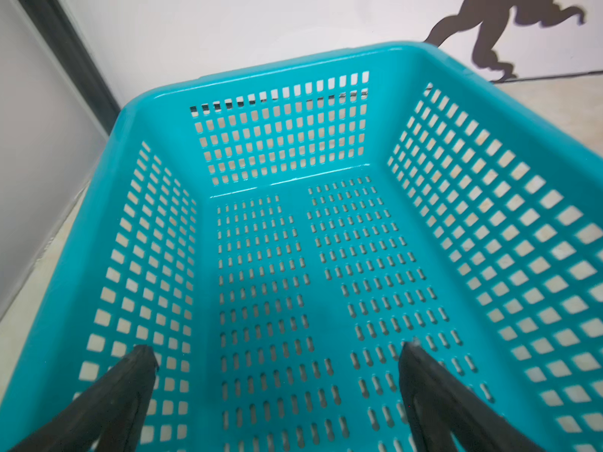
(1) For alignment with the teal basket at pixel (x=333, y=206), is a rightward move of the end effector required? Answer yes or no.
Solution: Yes
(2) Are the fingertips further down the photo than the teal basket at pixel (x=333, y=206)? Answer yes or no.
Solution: Yes.
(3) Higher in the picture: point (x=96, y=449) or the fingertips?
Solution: In the picture, the fingertips appear higher than point (x=96, y=449).
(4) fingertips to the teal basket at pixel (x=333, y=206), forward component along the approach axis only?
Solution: 16.5 cm ahead.
